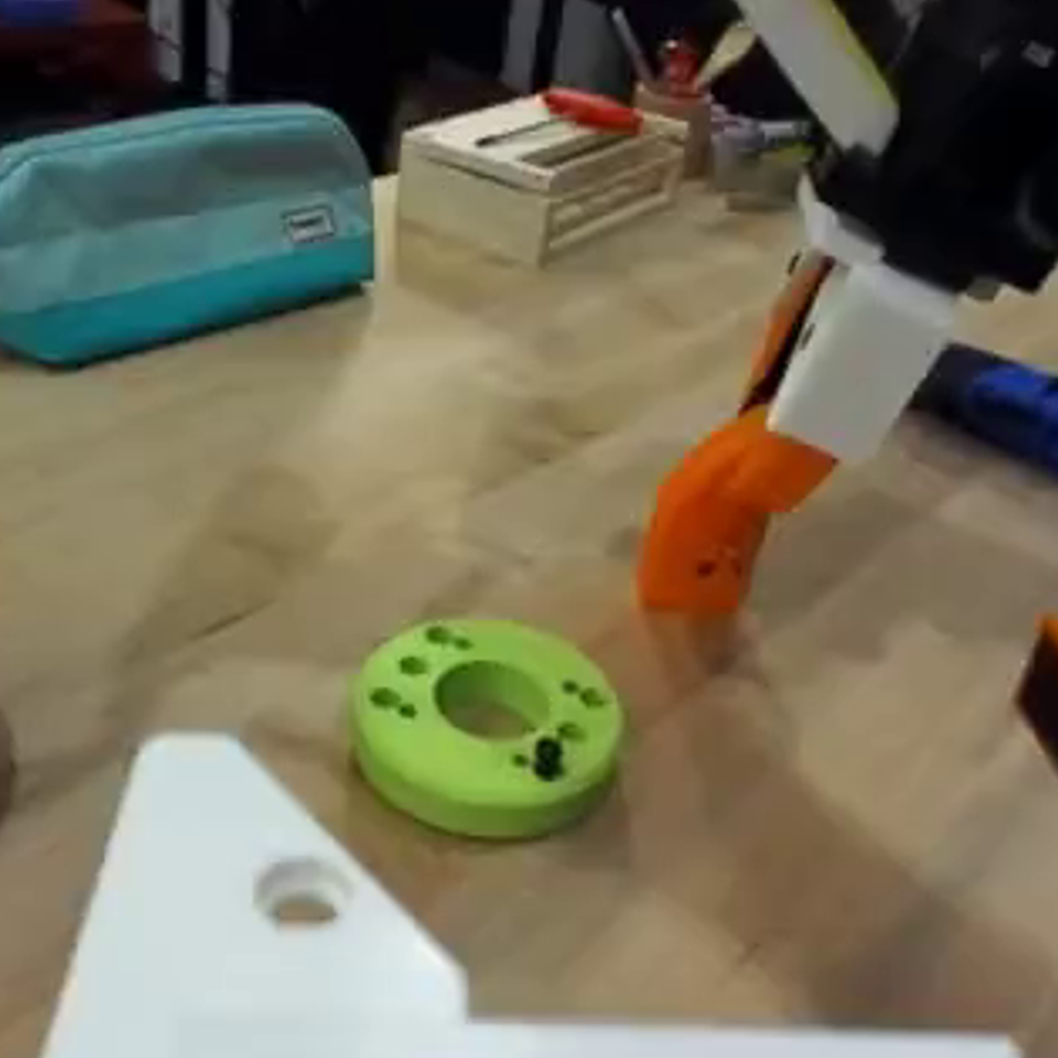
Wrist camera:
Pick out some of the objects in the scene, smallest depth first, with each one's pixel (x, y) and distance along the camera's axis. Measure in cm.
1. green round disc: [480, 729]; 41.3 cm
2. wooden box: [513, 180]; 74.7 cm
3. red screwdriver: [598, 112]; 82.5 cm

